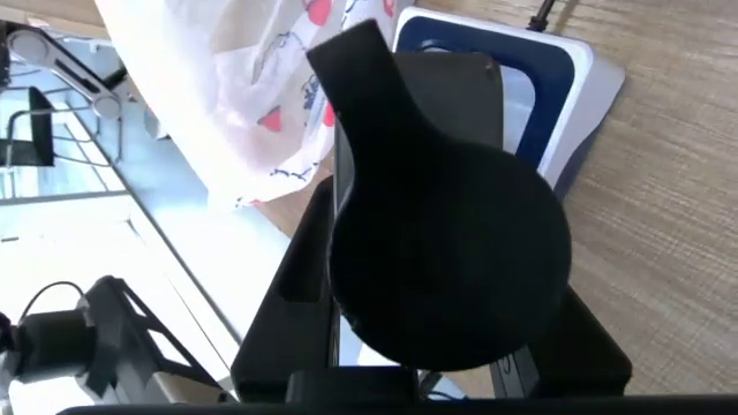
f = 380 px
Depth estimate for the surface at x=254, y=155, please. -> 0.342 meters
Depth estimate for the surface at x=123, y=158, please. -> 2.692 meters
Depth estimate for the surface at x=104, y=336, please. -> 0.468 meters
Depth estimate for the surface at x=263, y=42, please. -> 0.357 meters
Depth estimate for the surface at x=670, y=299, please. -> 0.174 meters
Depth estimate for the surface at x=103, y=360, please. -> 0.464 meters
